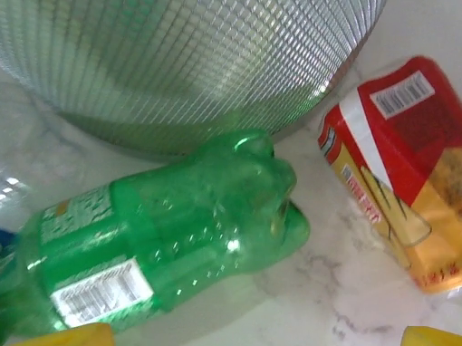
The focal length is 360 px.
Which side should I shove the red snack packet located at 428,176 from, left or right, so it slides out of the frame across the closer side edge?
A) right B) left
-> B
To put the green bottle located at 165,248 on the opposite side of the red snack packet located at 428,176 in the camera's view, should it be moved right or left?
A) left B) right
-> B
